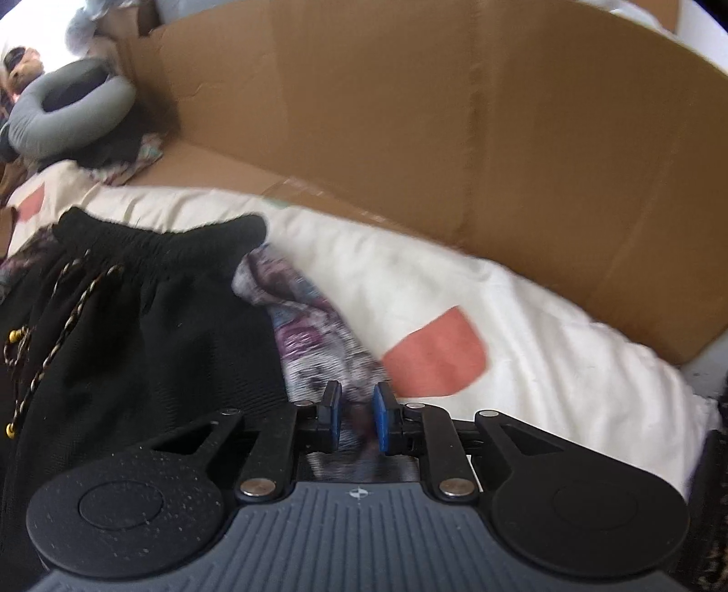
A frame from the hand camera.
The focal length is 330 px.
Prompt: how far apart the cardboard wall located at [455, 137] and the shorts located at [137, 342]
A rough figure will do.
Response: 24 cm.

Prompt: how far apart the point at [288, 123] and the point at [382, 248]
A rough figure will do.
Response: 17 cm.

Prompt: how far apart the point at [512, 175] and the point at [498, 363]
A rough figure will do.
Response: 12 cm.

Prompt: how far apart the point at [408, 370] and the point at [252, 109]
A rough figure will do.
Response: 32 cm.

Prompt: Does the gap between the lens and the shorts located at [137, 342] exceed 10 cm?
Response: Yes.

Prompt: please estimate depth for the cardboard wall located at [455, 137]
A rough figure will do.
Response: 20 cm.

